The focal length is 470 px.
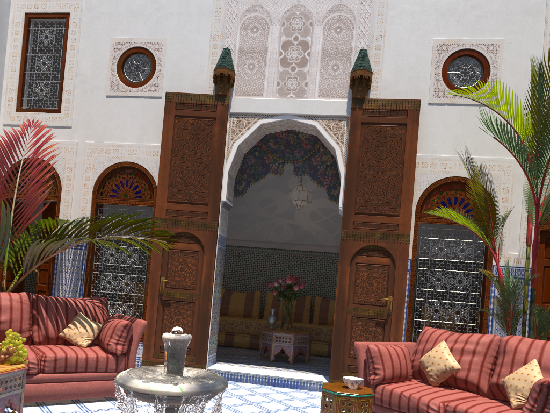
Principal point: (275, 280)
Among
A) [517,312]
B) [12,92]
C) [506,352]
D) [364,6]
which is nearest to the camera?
[506,352]

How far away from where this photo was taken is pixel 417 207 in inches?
157

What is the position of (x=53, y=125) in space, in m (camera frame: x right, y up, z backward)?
(-2.11, 1.48, -4.49)

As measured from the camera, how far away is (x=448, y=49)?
13.1 ft

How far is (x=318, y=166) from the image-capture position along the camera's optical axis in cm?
439

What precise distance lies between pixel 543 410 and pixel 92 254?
3.82 meters

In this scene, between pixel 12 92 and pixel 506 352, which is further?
pixel 12 92

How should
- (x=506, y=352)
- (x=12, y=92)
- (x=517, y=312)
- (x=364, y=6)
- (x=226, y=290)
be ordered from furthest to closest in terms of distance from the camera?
1. (x=226, y=290)
2. (x=12, y=92)
3. (x=364, y=6)
4. (x=517, y=312)
5. (x=506, y=352)

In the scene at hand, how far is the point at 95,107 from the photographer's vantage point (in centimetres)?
444

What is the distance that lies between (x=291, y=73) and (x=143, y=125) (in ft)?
4.74

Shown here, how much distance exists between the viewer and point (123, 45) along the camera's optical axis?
14.5 ft

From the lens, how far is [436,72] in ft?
13.1

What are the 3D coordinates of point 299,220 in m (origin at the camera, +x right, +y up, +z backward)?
(0.33, 0.82, -6.45)

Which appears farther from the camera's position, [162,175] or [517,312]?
[162,175]

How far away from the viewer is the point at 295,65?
13.7 ft

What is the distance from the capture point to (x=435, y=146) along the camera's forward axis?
3.98 metres

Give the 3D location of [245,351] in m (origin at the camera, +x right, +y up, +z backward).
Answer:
(-0.35, -0.83, -5.54)

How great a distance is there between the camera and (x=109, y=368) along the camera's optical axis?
10.5ft

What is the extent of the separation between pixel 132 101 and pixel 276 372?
9.34 feet

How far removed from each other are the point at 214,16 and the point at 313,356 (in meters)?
3.73

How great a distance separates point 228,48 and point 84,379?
120 inches

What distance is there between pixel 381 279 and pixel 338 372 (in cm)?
86
